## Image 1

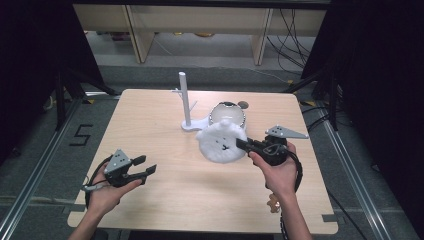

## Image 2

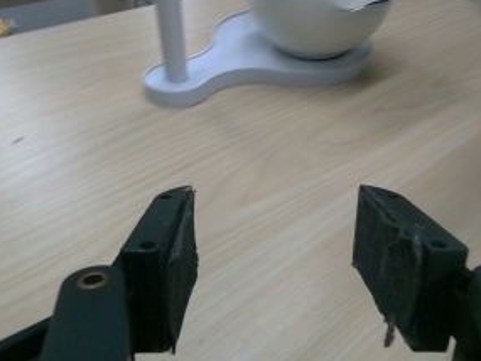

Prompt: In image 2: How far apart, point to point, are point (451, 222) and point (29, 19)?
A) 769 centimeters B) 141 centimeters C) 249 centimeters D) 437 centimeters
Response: C

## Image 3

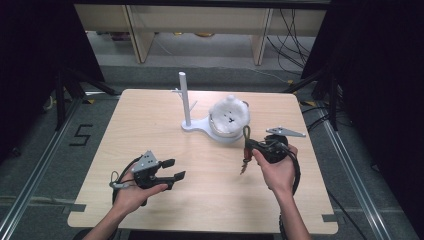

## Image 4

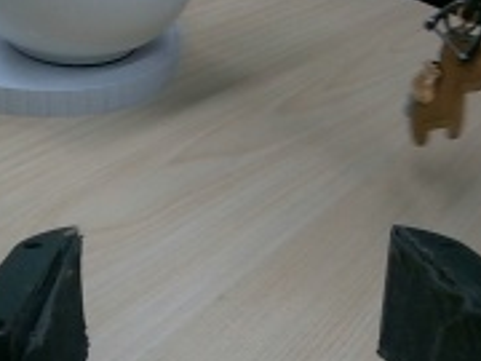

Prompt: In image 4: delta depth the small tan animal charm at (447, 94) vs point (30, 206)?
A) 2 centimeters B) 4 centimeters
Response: B

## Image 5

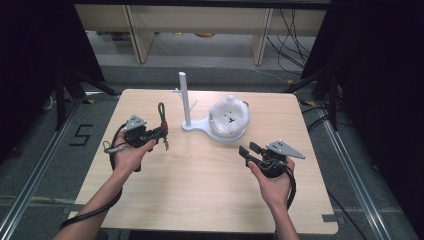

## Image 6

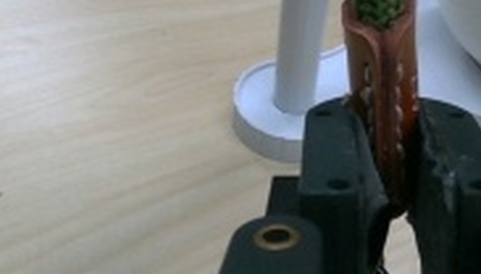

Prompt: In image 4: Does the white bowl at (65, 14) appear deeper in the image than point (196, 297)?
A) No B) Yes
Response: B

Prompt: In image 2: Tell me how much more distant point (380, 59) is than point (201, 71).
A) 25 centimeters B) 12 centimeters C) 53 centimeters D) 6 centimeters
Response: D

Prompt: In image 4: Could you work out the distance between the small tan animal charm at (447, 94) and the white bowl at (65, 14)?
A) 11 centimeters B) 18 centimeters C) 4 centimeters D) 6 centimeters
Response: B

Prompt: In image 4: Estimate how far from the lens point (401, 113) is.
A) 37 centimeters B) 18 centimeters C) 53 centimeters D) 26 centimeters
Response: A

